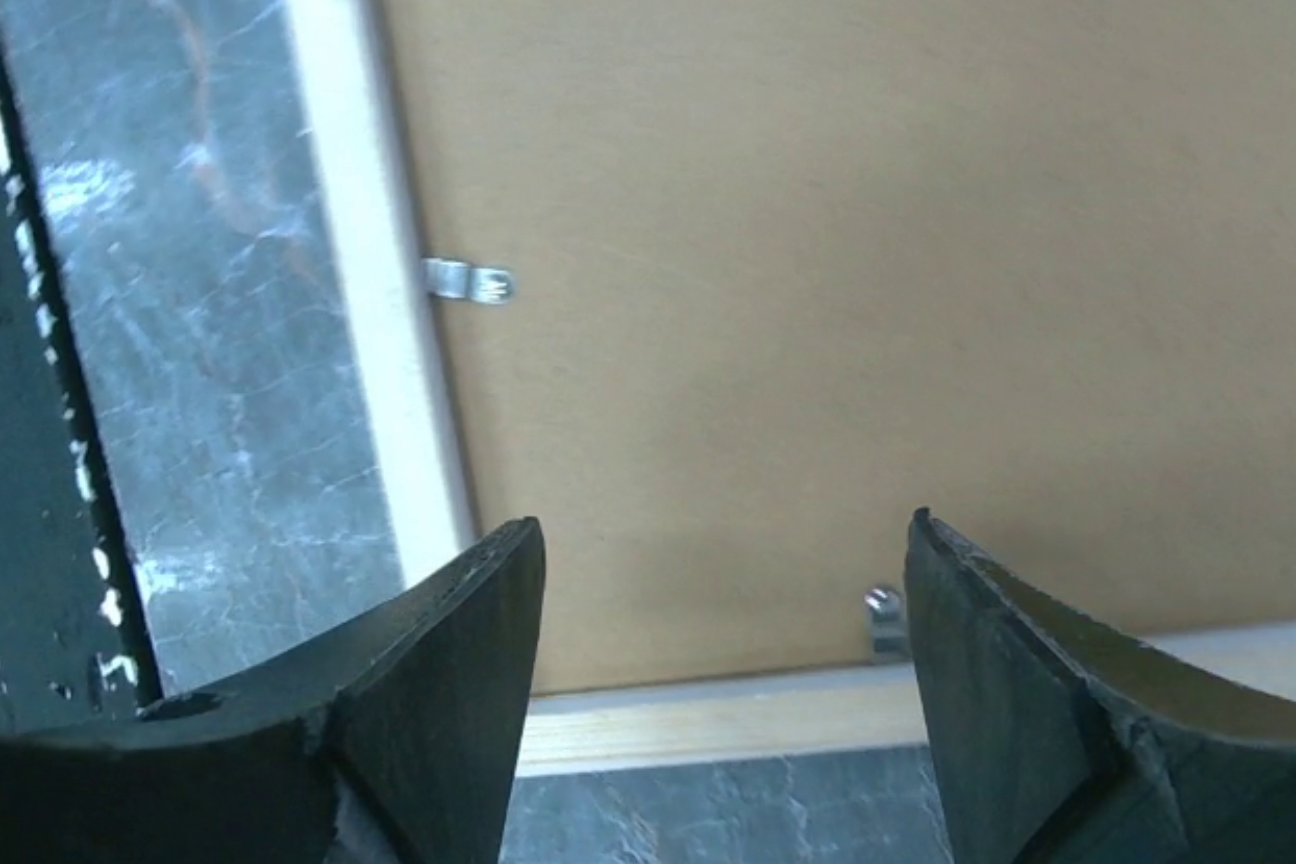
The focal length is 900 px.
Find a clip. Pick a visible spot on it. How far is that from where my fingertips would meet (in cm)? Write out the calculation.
Where the fingertips would meet: pixel (723, 537), depth ≈ 15.0 cm
Clip: pixel (469, 282), depth ≈ 19.8 cm
Forward = object depth − fingertip depth = 19.8 − 15.0 = 4.8 cm
Right of the fingertips ≈ -5.6 cm
Down from the fingertips ≈ -5.1 cm
Total distance = √(forward² + right² + down²) = √(4.8² + (-5.6)² + (-5.1)²) = 9.0 cm
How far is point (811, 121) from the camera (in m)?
0.19
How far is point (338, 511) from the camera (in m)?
0.22
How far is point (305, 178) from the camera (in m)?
0.21
